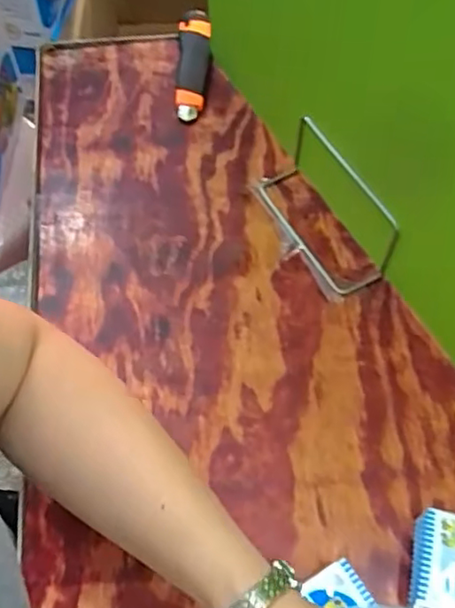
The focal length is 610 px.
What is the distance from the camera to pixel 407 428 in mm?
502

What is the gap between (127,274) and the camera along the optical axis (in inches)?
22.46

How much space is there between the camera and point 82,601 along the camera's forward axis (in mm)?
425

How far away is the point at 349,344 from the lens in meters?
0.540

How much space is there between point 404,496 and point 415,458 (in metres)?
0.034

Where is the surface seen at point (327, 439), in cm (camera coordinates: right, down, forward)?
(8.2, 11.2, 49.5)

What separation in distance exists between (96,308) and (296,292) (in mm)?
184

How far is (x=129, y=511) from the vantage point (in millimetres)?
322

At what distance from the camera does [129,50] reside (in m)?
0.728

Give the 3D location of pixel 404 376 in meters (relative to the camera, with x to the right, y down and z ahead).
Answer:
(0.151, 0.064, 0.526)

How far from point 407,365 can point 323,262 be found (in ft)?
0.408

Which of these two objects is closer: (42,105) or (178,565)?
(178,565)

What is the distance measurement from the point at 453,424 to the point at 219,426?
7.61 inches

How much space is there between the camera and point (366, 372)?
52.7 centimetres

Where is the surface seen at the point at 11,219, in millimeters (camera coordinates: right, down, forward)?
(-311, -118, 876)

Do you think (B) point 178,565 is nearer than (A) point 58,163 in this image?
Yes

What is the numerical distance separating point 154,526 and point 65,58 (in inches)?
23.71

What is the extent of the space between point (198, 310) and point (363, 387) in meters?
0.159

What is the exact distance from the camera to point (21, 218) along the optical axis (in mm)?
880

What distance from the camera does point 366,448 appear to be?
1.611 feet
